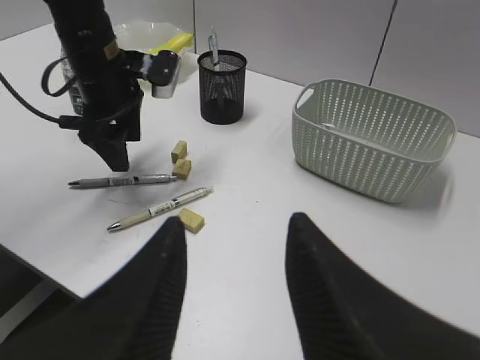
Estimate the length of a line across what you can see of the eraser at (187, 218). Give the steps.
Physical size ~ 3.3 cm
Edges: (179, 214), (202, 227)
Size in pixels = sqrt((202 - 179)**2 + (227 - 214)**2) = 26 px
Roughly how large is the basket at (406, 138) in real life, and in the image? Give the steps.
Physical size ~ 18.6 cm
Edges: (293, 115), (438, 164)
Size in pixels = sqrt((438 - 293)**2 + (164 - 115)**2) = 153 px
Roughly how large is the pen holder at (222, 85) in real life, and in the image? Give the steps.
Physical size ~ 12.4 cm
Edges: (222, 50), (222, 124)
Size in pixels = 124 - 50 = 74 px
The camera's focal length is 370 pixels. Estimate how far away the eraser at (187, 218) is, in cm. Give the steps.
Distance = focal length * physical size / size in pixels = 370 * 3.3 / 26 = 47.0 cm
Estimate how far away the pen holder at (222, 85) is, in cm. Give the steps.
Distance = focal length * physical size / size in pixels = 370 * 12.4 / 74 = 62.0 cm
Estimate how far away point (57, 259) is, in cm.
42.1
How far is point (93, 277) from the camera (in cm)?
40.5
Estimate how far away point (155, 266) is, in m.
0.087
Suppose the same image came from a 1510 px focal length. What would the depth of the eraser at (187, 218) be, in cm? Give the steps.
Distance = focal length * physical size / size in pixels = 1510 * 3.3 / 26 = 191.7 cm
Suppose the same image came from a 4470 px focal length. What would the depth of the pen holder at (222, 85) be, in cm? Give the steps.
Distance = focal length * physical size / size in pixels = 4470 * 12.4 / 74 = 749.0 cm
